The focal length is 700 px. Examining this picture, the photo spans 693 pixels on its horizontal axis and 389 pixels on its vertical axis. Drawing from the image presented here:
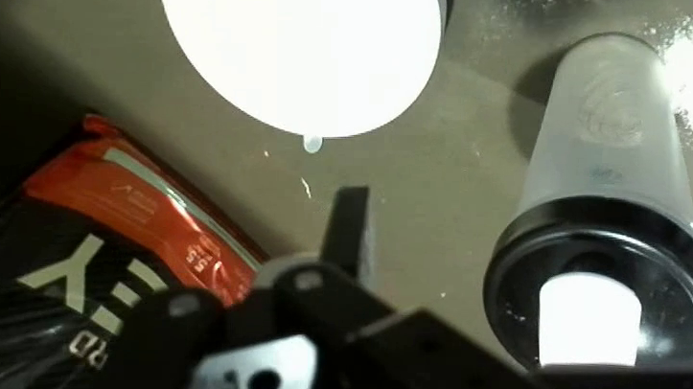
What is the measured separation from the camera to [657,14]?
15.30 inches

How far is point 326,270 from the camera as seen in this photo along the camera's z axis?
4.77 inches

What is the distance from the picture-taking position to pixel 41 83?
0.59 metres

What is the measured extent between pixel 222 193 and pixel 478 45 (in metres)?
0.26

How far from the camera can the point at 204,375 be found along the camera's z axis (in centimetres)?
10.8

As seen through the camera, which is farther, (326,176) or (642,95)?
(326,176)

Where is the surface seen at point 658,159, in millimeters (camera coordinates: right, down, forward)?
(139, -15, 300)

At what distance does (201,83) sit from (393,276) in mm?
220

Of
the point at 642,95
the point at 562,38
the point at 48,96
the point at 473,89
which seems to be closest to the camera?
the point at 642,95

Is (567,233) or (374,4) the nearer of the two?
(567,233)

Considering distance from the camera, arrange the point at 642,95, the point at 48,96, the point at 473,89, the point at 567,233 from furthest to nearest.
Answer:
the point at 48,96
the point at 473,89
the point at 642,95
the point at 567,233

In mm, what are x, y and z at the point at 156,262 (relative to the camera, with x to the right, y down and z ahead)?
(-133, 47, 527)

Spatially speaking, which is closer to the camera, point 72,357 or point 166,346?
point 166,346

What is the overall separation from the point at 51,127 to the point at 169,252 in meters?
0.17

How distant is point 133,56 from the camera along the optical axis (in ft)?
1.76

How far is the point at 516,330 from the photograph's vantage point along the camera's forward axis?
0.29 m

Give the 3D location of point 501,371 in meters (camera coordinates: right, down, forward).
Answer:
(0.020, 0.022, 0.088)

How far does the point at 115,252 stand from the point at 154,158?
0.357 ft

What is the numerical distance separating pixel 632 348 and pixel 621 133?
0.358 ft

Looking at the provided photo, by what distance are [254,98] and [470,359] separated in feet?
1.20

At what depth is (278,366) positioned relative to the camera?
119mm

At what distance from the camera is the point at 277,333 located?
4.59 inches

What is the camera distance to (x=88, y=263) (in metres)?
0.50
